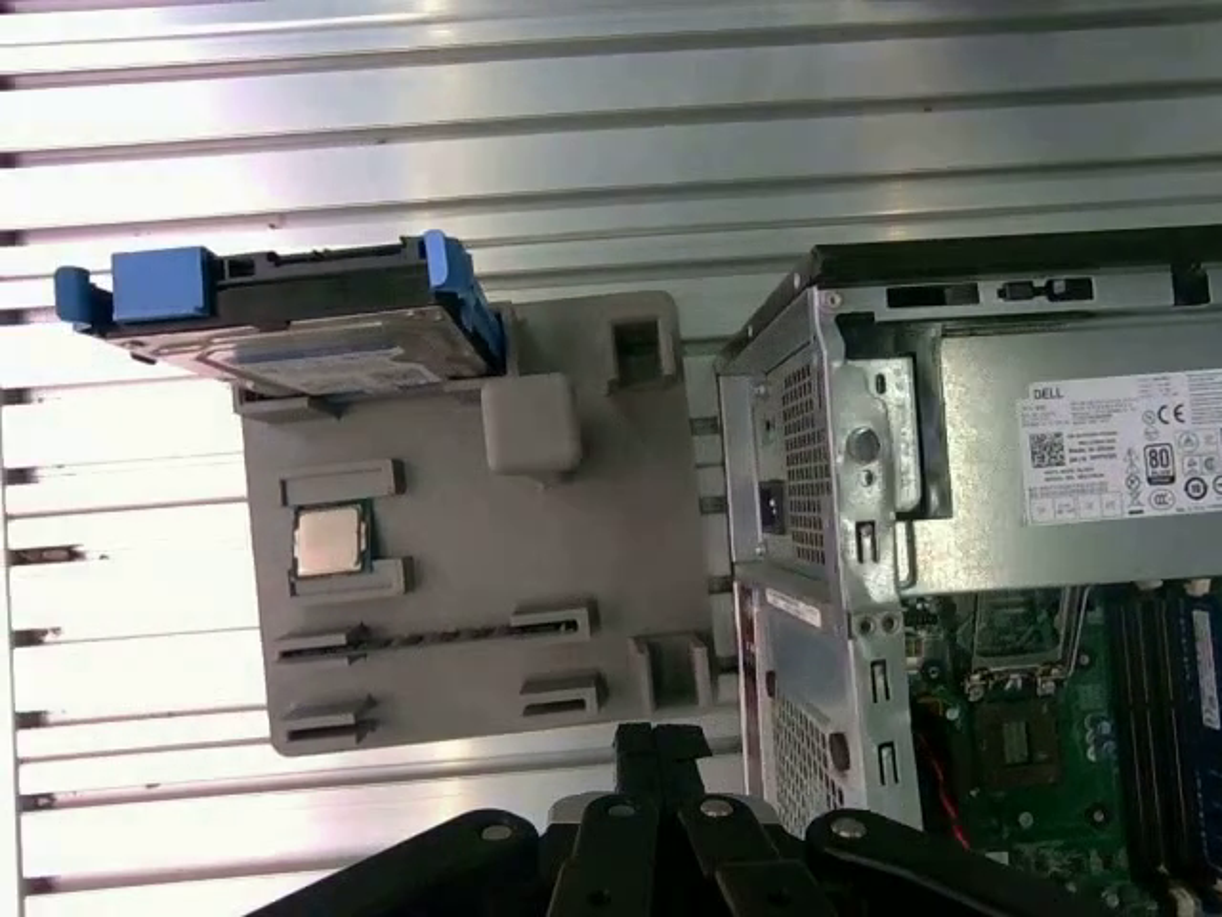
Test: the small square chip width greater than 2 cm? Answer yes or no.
Yes.
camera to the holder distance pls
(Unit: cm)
Approximately 36.6 cm.
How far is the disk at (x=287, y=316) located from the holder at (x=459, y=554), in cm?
Approximately 16.9 cm.
